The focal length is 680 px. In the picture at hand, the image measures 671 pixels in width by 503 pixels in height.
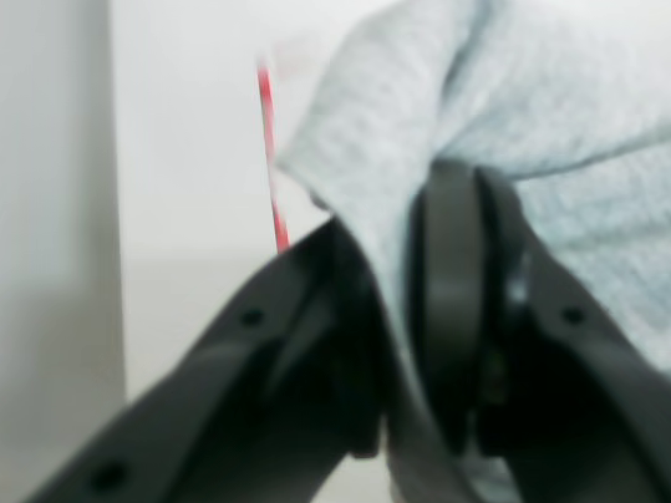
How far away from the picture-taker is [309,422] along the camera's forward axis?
9.1 centimetres

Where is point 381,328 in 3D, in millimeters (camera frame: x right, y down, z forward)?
(7, 11, 98)

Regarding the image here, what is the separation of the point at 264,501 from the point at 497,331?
0.037 metres

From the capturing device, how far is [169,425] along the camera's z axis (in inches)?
2.77

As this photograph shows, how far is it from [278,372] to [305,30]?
411 mm

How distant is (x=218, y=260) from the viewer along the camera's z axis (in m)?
0.463

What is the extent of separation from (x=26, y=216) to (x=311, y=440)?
57.0cm

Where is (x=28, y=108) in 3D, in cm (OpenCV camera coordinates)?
(-25.8, -12.2, 61.5)

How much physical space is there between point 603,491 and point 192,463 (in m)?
0.042

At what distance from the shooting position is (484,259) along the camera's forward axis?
96mm

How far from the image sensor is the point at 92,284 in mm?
636

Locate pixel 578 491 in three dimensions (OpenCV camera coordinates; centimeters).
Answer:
(2.8, 2.8, 7.6)

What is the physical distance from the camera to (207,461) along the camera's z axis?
6.9 cm

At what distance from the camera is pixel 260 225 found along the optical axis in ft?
1.473

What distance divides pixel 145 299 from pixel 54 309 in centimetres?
15.1

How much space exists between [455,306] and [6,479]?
1.921 ft

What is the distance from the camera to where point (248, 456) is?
78 millimetres

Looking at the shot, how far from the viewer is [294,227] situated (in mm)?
434
